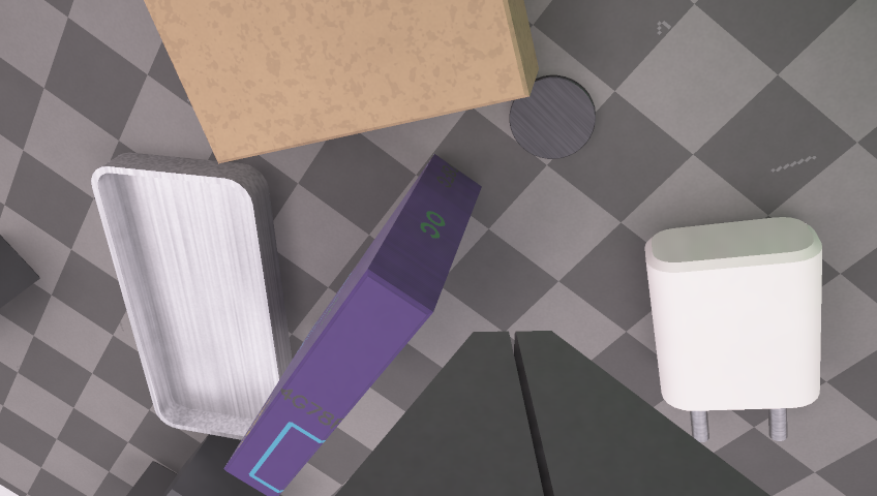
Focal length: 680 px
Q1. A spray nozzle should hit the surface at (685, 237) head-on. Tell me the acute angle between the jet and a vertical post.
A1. ~90 deg

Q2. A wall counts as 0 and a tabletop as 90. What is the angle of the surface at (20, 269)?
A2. ~0 deg

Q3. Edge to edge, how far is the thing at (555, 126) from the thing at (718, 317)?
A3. ~0.03 m

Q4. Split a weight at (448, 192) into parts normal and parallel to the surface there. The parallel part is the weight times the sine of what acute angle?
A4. ~90 deg

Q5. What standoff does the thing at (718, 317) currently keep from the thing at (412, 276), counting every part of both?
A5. ~0.04 m

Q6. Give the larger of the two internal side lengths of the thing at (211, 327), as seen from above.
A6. ~0.09 m

